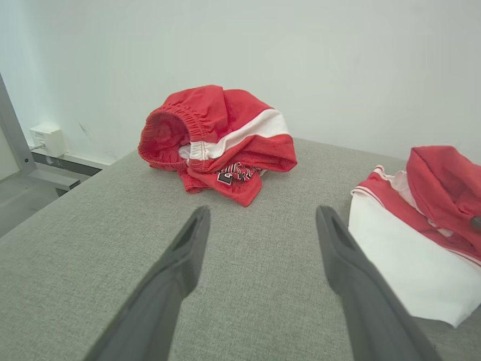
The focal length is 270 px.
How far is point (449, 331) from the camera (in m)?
0.199
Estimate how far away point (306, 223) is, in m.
0.280
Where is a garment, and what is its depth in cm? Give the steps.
Location: (217, 138)
Edge pixels: (186, 191), (253, 95)
Span in the image = sqrt((253 - 186)**2 + (191 - 95)**2) = 117 px
Actual span ~ 13.4 cm
Depth = focal length * actual span / span in the image = 270 * 13.4 / 117 = 30.9 cm
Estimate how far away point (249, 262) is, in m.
0.238
